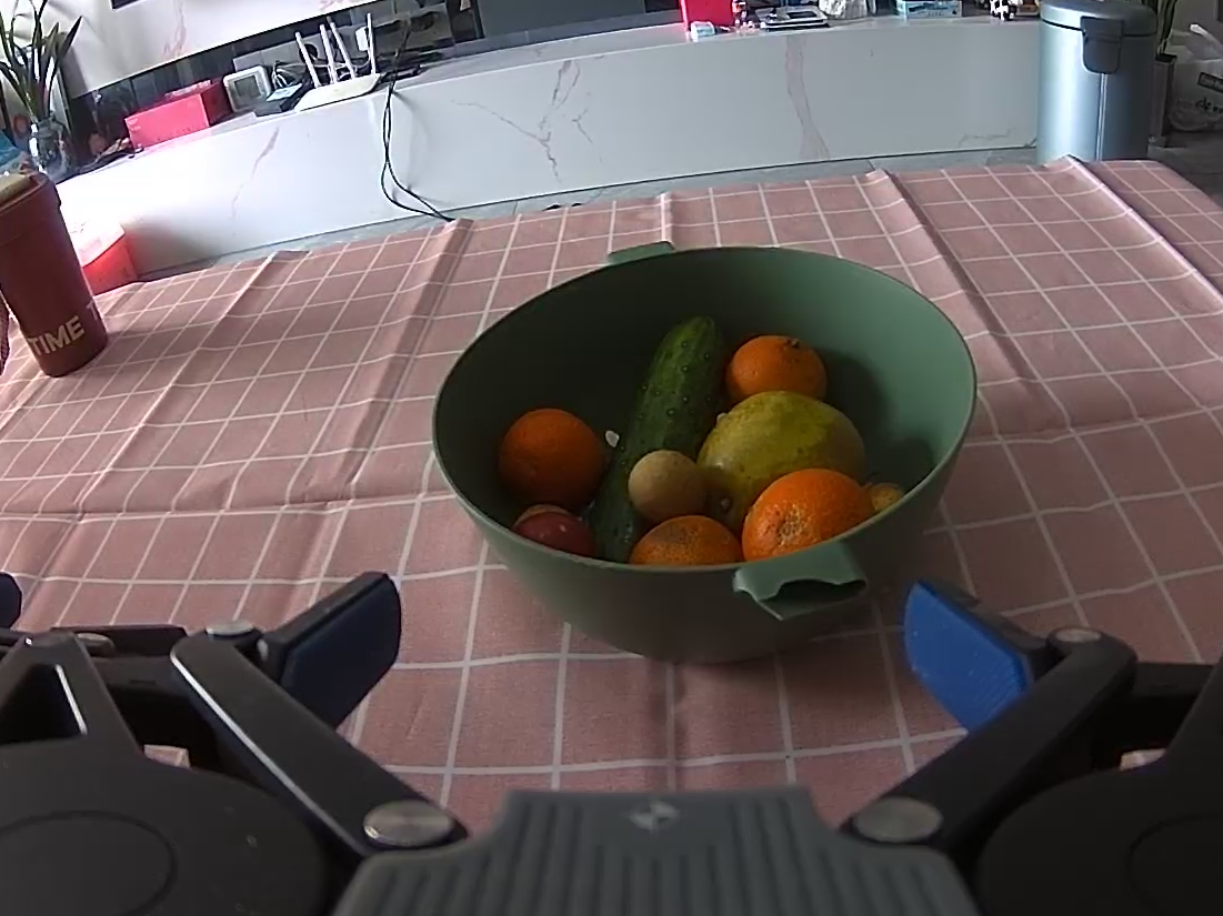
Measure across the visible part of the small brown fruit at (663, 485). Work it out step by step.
True size ≈ 2.6 cm
Opposite edges: (629, 494), (703, 476)
Size in pixels = √((703 - 629)² + (494 - 476)²) = 76 px
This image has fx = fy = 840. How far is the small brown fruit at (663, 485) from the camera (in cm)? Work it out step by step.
Distance from the camera = focal length × true size / size in pixels = 840 × 2.6 / 76 = 28.7 cm
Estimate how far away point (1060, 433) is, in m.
0.354
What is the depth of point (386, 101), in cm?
166.5
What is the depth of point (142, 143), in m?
1.799
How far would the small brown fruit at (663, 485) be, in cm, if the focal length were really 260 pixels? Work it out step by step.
Distance from the camera = focal length × true size / size in pixels = 260 × 2.6 / 76 = 8.9 cm
